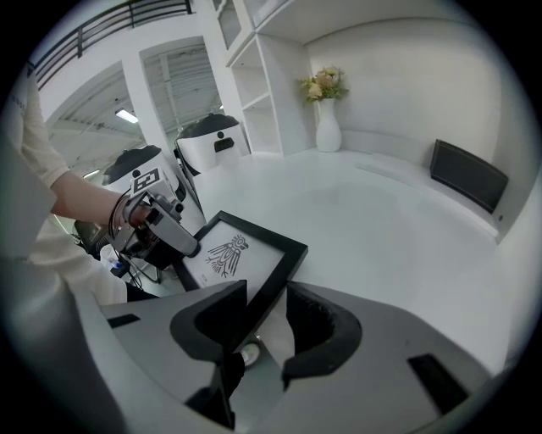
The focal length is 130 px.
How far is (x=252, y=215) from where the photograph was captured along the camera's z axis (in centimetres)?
22.1

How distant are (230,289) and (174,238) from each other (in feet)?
0.369

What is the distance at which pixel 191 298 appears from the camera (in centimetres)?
6.4

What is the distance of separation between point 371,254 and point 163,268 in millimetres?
298

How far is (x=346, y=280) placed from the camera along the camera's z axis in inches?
4.30

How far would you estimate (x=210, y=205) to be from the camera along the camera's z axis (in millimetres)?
283

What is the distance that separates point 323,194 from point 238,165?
43.2 centimetres

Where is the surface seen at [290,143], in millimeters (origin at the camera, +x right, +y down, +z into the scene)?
(90, -315, 486)

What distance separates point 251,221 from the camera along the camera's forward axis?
0.209 metres

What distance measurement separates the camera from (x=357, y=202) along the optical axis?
19.2 cm

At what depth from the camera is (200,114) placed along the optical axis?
3.173m

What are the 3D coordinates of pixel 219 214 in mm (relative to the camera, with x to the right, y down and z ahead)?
(-74, -7, 185)

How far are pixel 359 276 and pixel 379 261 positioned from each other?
3.3cm

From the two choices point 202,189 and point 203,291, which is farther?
point 202,189

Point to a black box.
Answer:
[470, 176]

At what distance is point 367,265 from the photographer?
0.372 feet

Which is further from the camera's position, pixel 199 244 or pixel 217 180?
pixel 217 180

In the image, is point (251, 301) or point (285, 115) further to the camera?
point (285, 115)
